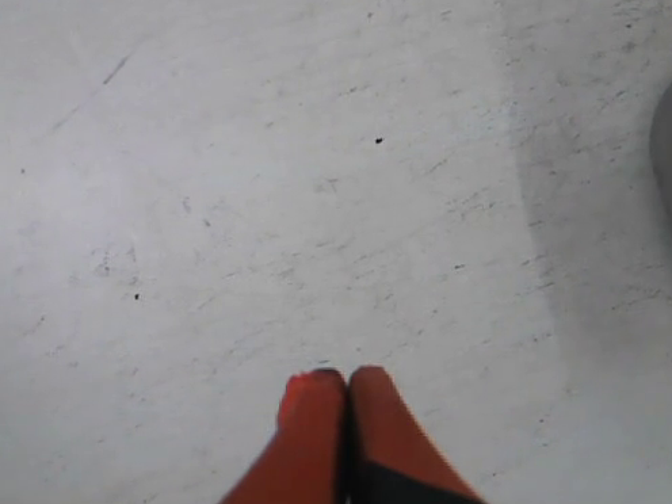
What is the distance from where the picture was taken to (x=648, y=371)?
0.227 meters

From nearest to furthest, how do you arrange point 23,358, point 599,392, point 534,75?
point 534,75 → point 599,392 → point 23,358

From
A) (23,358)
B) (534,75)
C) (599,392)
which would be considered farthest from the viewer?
(23,358)

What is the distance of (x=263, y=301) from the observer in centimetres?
23.5

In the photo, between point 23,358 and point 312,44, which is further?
point 23,358

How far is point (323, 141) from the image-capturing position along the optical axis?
0.220 meters

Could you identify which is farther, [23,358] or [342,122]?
[23,358]

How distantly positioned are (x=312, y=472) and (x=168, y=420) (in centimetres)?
18.2

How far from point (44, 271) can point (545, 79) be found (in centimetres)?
18.4

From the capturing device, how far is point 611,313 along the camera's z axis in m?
0.224

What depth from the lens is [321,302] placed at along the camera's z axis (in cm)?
23.3

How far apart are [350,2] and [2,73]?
0.119 meters

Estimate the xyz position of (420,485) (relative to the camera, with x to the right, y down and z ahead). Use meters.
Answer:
(0.010, 0.027, 0.079)

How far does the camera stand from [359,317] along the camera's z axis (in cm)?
23.3

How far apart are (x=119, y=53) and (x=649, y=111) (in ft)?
0.556

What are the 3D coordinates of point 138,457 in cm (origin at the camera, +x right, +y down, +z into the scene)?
(-7.5, 7.8, 25.6)

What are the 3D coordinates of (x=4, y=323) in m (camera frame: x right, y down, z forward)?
(-0.122, 0.026, 0.249)

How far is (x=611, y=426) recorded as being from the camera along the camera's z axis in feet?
0.764

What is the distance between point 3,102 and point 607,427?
9.25 inches

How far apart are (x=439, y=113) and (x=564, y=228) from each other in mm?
56

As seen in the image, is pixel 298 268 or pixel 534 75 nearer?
pixel 534 75

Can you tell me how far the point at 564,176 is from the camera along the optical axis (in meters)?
0.214

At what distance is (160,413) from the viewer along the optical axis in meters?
0.251
